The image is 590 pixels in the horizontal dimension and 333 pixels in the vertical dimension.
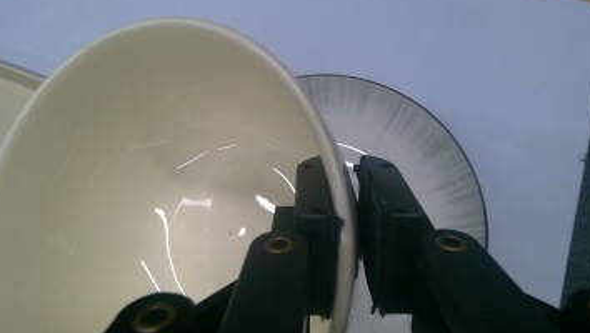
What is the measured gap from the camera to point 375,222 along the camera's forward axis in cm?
7.7

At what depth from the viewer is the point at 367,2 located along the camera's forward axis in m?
0.279

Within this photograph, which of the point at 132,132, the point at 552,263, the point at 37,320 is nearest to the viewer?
the point at 37,320

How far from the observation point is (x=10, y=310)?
0.128 m

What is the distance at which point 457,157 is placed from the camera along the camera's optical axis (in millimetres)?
206

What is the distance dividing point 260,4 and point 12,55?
203 mm

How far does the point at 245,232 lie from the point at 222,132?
43 millimetres

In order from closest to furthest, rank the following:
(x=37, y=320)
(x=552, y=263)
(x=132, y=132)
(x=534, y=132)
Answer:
1. (x=37, y=320)
2. (x=132, y=132)
3. (x=552, y=263)
4. (x=534, y=132)

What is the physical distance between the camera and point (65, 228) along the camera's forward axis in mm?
156

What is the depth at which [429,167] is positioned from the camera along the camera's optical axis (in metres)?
0.215

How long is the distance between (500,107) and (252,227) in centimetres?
19.7

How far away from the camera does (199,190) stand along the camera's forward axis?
0.161 metres

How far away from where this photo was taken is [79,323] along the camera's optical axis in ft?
0.452

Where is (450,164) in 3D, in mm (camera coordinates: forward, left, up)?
(208, -92, 1)

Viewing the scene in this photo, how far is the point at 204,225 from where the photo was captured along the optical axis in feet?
0.518

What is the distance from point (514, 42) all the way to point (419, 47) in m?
0.070

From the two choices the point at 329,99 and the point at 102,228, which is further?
the point at 329,99

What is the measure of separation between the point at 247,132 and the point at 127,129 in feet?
0.172

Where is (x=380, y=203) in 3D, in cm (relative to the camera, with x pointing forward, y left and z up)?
(7.7, -1.8, -0.8)

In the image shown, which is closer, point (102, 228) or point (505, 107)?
point (102, 228)

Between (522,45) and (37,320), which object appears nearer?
(37,320)

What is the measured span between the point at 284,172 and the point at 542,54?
22.9 centimetres

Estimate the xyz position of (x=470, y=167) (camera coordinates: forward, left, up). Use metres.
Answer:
(0.203, -0.101, 0.000)
